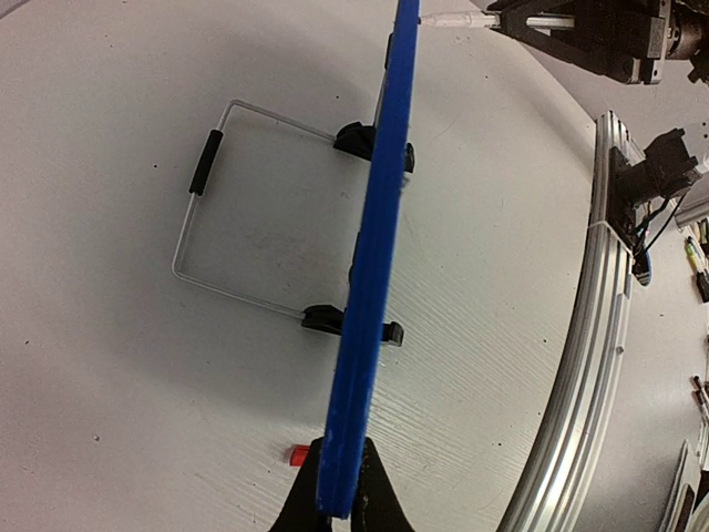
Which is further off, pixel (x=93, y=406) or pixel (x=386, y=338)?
Pixel (x=386, y=338) lies farther out.
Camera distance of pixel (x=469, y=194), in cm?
36.8 cm.
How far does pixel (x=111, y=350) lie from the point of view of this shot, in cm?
The depth is 20.9 cm.
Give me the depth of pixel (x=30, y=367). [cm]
Approximately 18.2 cm.
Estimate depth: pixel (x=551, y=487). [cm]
Roughly 29.3 cm from the viewpoint.
